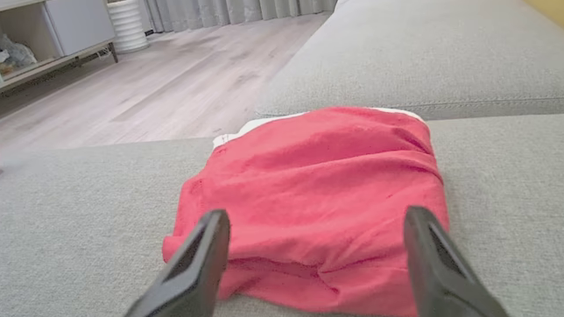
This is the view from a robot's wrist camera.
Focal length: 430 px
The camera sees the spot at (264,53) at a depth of 257.5cm.
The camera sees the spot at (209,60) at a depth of 268.7cm.
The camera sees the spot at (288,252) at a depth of 21.2cm.
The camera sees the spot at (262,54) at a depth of 259.1cm.
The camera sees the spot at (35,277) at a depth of 29.4cm.
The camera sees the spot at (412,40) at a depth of 75.2cm.
